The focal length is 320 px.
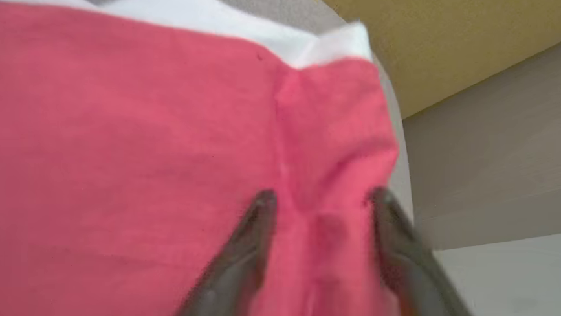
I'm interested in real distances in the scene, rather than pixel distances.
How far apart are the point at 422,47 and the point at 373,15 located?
0.082 meters

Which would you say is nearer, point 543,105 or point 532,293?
point 543,105

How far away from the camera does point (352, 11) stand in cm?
38.3

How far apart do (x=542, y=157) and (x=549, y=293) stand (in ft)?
1.080

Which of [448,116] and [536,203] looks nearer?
[536,203]

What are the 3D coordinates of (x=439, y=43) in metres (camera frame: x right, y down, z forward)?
(0.204, -0.148, 0.395)

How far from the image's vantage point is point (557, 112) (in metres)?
0.381

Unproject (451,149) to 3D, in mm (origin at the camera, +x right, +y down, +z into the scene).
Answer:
(283, -15, 500)

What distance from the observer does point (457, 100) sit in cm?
50.9

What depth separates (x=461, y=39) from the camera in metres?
0.385

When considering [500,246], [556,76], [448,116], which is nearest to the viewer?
[556,76]

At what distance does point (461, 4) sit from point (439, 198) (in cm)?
29.1

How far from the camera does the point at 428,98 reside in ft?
1.621

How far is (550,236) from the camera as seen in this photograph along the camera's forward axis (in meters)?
0.542

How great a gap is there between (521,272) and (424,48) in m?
0.501

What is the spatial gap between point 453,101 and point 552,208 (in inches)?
8.78

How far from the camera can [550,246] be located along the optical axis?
54.1 cm

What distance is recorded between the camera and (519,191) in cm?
39.4

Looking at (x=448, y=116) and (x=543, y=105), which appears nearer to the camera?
(x=543, y=105)

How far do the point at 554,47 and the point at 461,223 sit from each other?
0.962ft

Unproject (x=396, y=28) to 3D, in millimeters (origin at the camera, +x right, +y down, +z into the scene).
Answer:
(144, -160, 386)

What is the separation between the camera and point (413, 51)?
0.411 m

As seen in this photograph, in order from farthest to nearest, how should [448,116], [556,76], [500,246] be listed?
[500,246] > [448,116] > [556,76]
